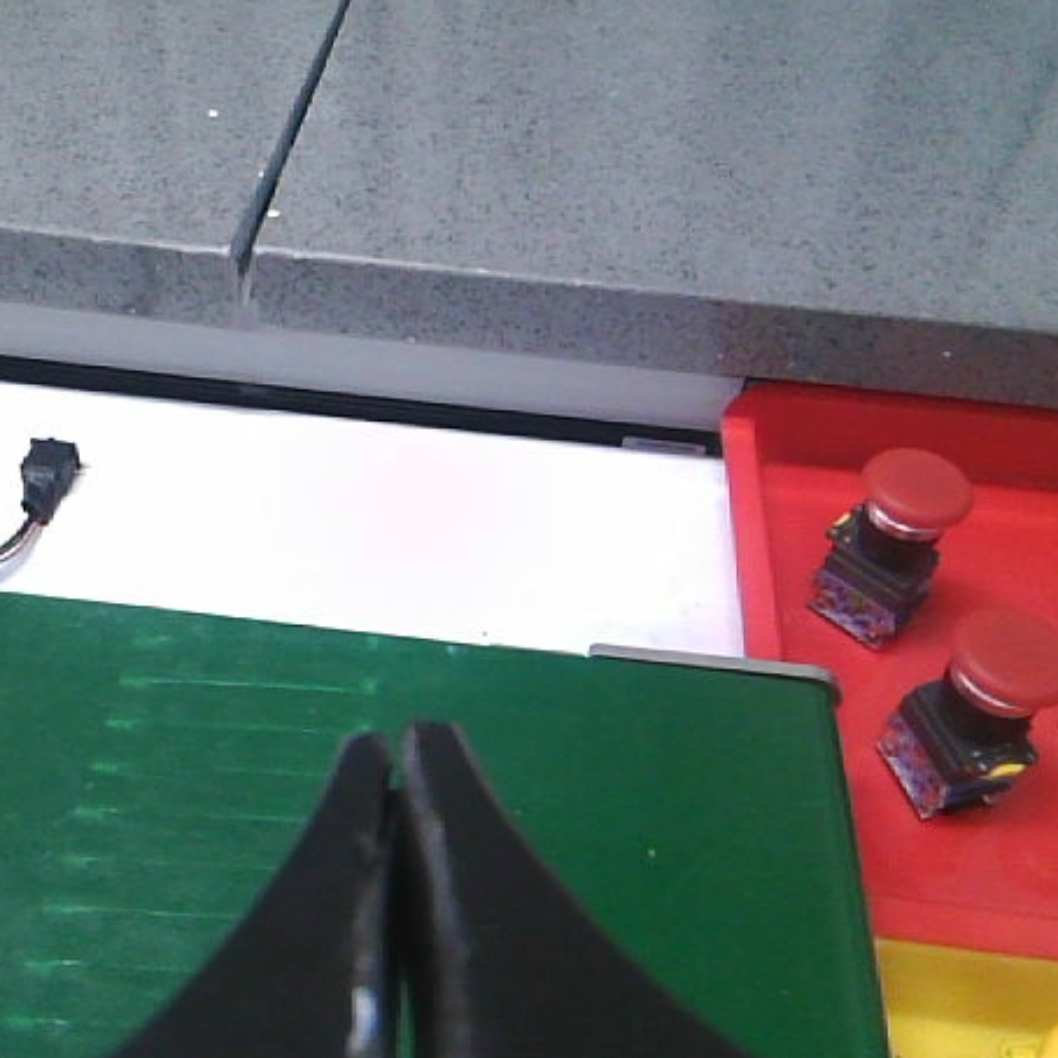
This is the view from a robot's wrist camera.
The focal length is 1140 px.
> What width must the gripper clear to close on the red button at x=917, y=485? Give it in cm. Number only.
3.5
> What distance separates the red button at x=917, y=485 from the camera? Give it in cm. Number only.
40.3
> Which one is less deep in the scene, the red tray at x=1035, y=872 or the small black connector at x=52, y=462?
red tray
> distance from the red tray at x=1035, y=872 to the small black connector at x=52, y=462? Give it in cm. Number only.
40.4
